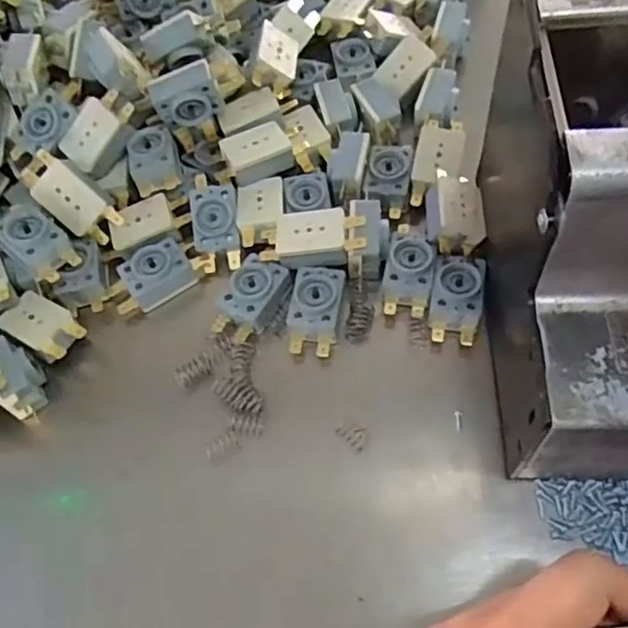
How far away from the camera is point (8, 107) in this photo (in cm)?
37.7

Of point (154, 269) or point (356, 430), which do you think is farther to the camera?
point (154, 269)

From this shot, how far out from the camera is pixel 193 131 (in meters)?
0.39

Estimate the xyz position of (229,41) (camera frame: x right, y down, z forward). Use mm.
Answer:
(-56, -181, 416)

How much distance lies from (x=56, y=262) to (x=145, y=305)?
5.3 centimetres

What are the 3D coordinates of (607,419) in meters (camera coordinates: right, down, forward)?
(0.105, 0.038, 0.223)

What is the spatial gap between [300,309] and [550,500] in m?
0.15

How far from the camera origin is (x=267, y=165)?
0.37 m

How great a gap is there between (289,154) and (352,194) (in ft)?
0.15

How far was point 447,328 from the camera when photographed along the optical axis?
12.91 inches

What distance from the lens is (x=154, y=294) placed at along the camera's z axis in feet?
1.16

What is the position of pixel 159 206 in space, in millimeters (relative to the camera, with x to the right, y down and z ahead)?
(-90, -63, 367)

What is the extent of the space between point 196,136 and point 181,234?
0.07 meters

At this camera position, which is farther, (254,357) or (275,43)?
(275,43)

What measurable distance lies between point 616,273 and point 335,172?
0.575 feet

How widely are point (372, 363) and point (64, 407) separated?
0.17 metres

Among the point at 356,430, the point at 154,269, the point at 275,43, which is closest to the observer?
the point at 356,430

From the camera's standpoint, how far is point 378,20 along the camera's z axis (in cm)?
41.3

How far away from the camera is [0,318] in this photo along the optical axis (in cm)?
34.7

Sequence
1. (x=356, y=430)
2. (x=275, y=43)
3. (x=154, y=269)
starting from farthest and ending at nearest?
(x=275, y=43)
(x=154, y=269)
(x=356, y=430)

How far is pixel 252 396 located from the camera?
1.043ft

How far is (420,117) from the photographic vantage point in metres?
0.38
